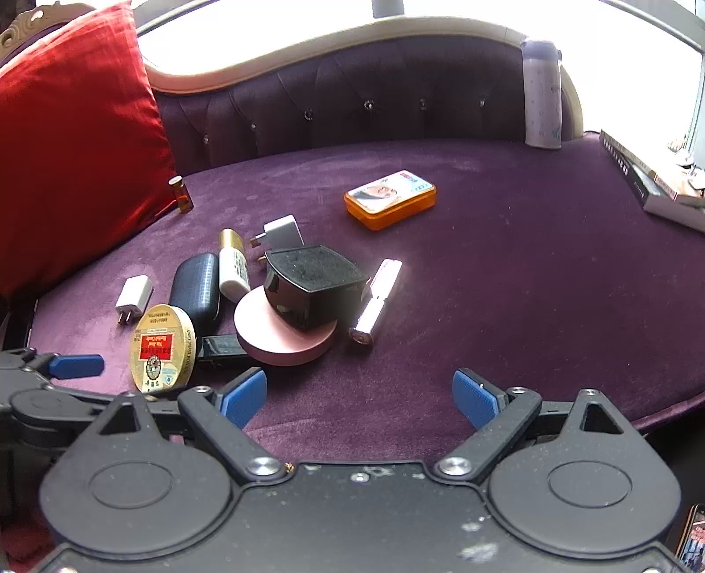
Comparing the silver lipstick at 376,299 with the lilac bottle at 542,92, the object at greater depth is the lilac bottle.
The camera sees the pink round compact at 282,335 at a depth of 214 mm.
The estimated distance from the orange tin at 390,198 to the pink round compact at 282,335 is 175 mm.
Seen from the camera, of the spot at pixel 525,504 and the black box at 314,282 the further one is the black box at 314,282.
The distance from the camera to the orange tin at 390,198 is 311 mm.
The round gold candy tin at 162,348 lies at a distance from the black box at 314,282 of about 129 mm.
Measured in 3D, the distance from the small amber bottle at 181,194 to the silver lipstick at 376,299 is 331 mm.
